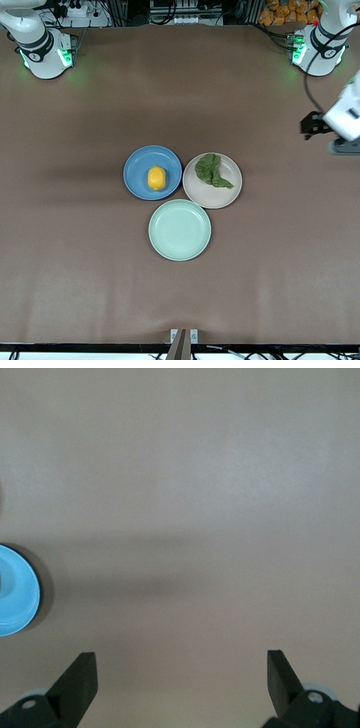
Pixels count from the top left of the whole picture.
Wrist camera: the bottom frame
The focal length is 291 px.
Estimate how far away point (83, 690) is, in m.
0.131
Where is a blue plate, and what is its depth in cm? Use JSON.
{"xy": [16, 602], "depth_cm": 60.2}
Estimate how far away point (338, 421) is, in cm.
54.4
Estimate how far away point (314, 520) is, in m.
0.576
